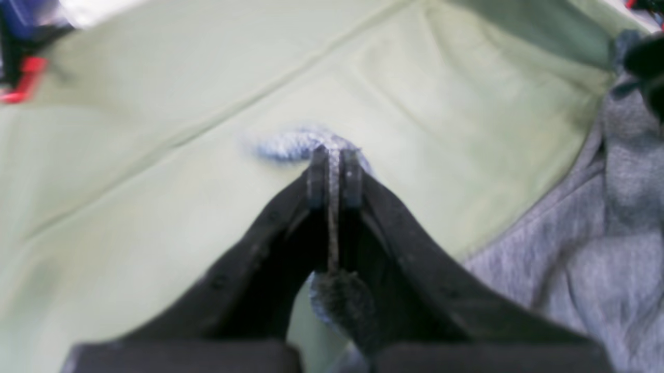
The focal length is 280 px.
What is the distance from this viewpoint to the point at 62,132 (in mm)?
241

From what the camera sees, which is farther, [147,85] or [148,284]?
[147,85]

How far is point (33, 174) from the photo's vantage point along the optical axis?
0.221m

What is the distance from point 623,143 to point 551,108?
56 millimetres

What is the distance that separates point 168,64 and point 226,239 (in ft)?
0.646

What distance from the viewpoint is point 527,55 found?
0.265 meters

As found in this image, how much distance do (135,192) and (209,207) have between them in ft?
0.195

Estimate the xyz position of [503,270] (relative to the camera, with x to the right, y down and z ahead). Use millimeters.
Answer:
(106, 52, 180)

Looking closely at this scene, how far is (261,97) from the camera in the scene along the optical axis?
25.0 cm

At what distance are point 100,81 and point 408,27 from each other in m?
0.307

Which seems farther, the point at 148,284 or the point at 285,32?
the point at 285,32

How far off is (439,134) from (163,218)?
21.9cm

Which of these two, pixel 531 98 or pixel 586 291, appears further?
pixel 531 98

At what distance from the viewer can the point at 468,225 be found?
0.194 m

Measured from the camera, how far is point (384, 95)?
0.817 ft

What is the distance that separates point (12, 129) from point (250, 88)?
21.6 centimetres

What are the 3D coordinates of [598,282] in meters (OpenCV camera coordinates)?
(0.157, 0.056, 0.166)

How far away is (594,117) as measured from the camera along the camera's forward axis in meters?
0.230

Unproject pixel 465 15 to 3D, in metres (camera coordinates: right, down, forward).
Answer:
(0.134, -0.182, 0.292)

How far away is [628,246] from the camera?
0.175 metres

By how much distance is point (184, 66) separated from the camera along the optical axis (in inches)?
10.66
